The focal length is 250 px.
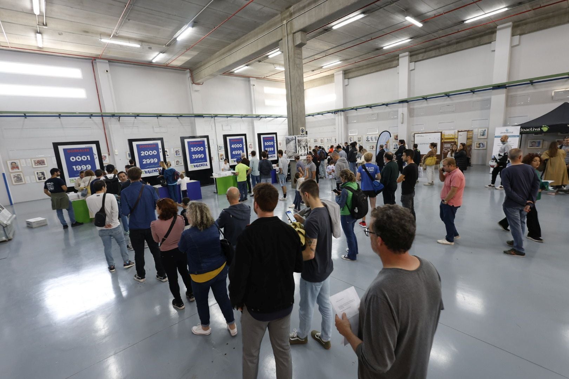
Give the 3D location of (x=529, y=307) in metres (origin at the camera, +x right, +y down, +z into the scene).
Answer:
(2.78, 1.34, 2.85)

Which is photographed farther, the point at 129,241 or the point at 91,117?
the point at 91,117

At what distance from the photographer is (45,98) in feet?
32.4

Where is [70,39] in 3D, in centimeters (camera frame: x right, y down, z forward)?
(-753, -527, 884)

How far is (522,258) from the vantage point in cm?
389

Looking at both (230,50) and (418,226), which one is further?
(230,50)

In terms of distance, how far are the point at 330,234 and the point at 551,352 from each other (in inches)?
89.6

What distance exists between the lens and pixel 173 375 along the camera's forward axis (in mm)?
2297

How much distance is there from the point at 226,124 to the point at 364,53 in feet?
27.2

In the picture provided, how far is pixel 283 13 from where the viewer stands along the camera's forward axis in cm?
840

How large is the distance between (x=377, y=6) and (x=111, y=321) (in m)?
10.4

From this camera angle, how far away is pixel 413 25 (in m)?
9.69

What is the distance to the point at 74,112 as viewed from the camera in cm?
1020

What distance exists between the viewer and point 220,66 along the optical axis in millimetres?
11453

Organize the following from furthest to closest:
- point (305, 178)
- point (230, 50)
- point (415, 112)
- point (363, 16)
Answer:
point (415, 112) > point (230, 50) > point (363, 16) > point (305, 178)

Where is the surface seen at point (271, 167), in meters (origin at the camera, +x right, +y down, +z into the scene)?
(-0.44, -0.77, 8.70)

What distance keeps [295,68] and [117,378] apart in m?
9.01

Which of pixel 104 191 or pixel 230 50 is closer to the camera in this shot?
pixel 104 191

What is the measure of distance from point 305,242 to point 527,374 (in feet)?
7.04

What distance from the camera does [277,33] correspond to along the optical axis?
29.0ft

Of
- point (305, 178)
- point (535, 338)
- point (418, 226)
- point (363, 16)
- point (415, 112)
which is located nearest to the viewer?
point (535, 338)

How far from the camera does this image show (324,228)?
2186mm

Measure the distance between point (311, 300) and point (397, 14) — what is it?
1020 centimetres
